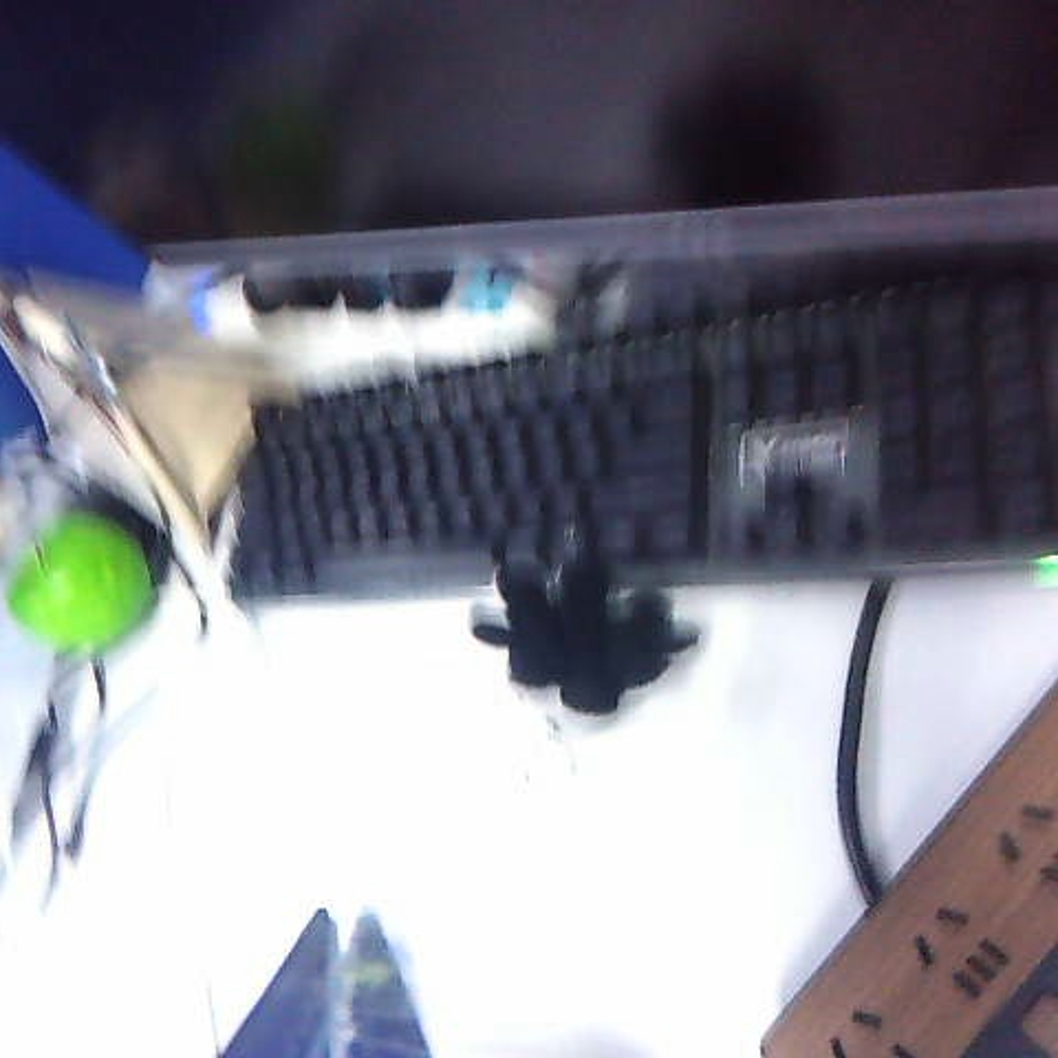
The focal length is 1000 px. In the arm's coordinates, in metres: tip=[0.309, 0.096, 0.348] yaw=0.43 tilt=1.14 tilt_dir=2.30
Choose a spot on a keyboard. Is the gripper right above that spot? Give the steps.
Keyboard: pixel (666, 452)
Where the gripper would land: (935, 1048)
Gap right in the image ≈ -0.051 m
Gap up in the image ≈ 0.224 m
Image right, in the arm's axes = (cos(yaw), sin(yaw)) = (cos(0.43), sin(0.43)) = (0.909, 0.417)
Image up, in the arm's axes = (-sin(yaw), cos(yaw)) = (-0.417, 0.909)
Move = gap right × image right + gap up × image up = -0.051 × (0.909, 0.417) + 0.224 × (-0.417, 0.909) = (-0.140, 0.182) m
New position = tip + move = (0.309, 0.096) + (-0.140, 0.182) = (0.169, 0.278) m
Length of the move = √((-0.140)² + 0.182²) = 0.230 m
Lined up (within 0.02 m)? 0.230 ≥ 0.02, so no
